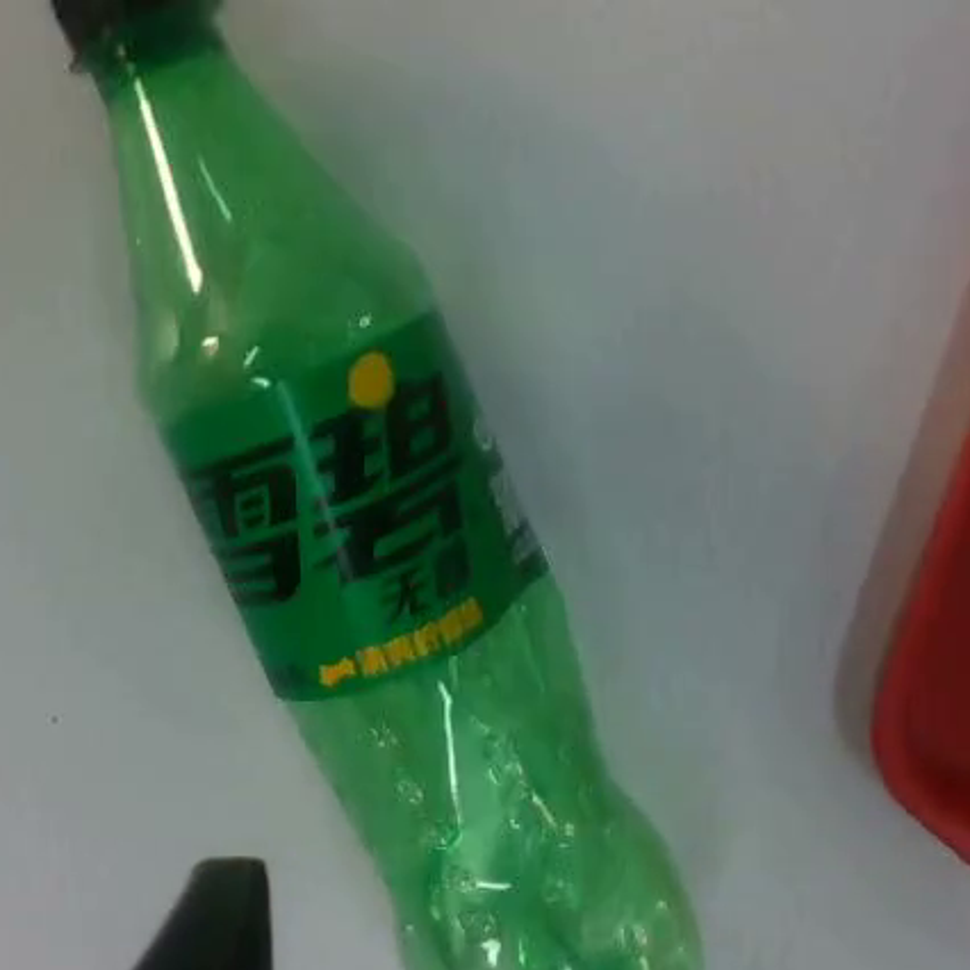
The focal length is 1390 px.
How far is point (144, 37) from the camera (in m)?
0.258
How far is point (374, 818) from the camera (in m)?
0.280
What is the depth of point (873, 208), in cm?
31.7
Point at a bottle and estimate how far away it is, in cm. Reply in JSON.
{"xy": [303, 385], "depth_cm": 24.9}
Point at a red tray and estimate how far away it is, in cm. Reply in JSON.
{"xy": [950, 727], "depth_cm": 33.2}
